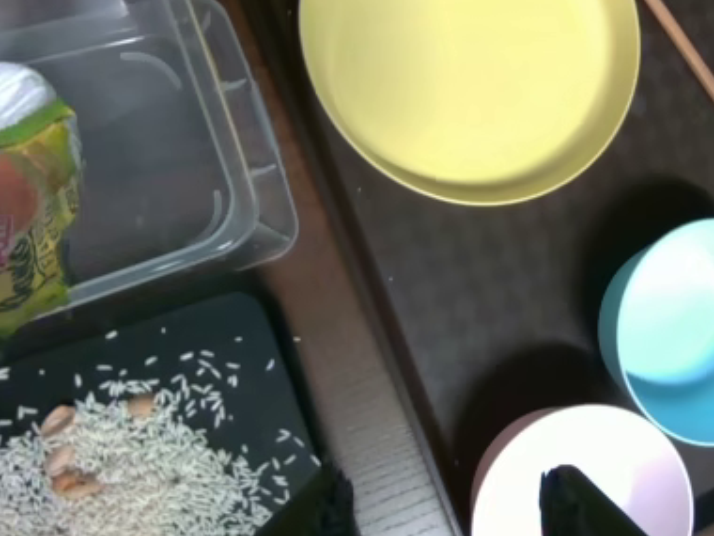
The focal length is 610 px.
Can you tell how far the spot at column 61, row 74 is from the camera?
About 320 millimetres.
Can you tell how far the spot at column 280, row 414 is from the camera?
About 324 millimetres.
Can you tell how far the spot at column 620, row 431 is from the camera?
About 303 millimetres.
